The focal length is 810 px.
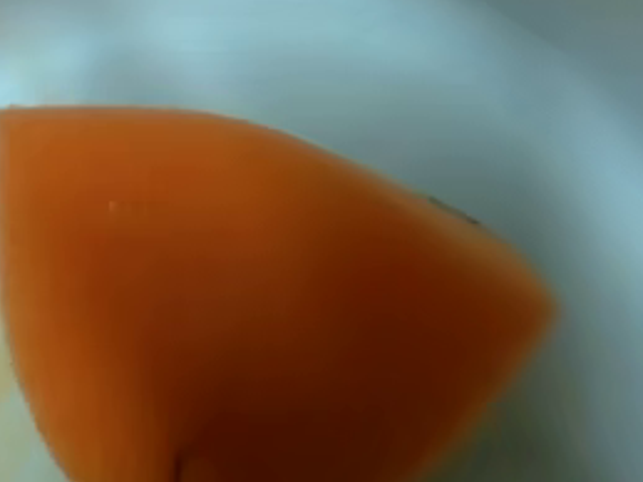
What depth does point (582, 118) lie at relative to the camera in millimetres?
128

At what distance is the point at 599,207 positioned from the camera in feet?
0.431

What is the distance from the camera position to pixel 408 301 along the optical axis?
120 millimetres

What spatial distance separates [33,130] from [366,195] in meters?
0.047

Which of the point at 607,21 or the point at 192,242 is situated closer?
the point at 192,242

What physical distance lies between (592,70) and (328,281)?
0.052 metres

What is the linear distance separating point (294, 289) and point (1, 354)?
40 millimetres

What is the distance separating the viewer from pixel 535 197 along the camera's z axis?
12.7 cm

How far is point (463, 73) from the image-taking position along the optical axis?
0.120 meters

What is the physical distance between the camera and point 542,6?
123mm

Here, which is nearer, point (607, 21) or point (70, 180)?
point (70, 180)

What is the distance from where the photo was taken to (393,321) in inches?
4.69

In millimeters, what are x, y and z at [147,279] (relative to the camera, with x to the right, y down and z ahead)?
(-22, 5, 101)

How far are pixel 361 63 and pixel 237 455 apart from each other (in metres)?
0.055

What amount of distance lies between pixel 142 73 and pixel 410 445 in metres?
0.065

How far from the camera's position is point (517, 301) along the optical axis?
0.128 meters

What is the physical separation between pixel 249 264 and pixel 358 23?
3.6 cm

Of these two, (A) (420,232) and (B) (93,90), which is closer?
(B) (93,90)

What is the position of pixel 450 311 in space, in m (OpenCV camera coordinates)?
(0.018, 0.010, 0.124)

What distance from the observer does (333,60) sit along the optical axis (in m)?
0.111

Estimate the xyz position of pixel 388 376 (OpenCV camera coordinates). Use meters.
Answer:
(0.009, 0.019, 0.119)
